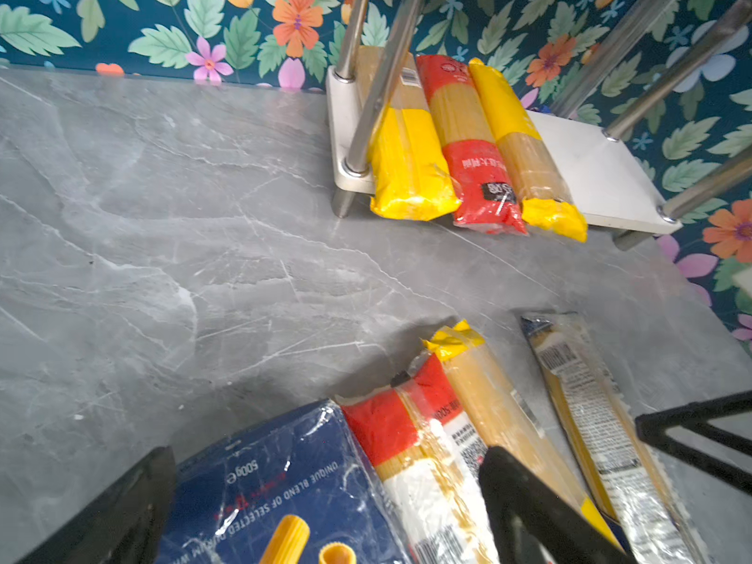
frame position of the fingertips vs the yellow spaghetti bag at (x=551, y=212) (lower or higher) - lower
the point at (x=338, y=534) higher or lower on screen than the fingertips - lower
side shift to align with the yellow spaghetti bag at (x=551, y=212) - right: 230mm
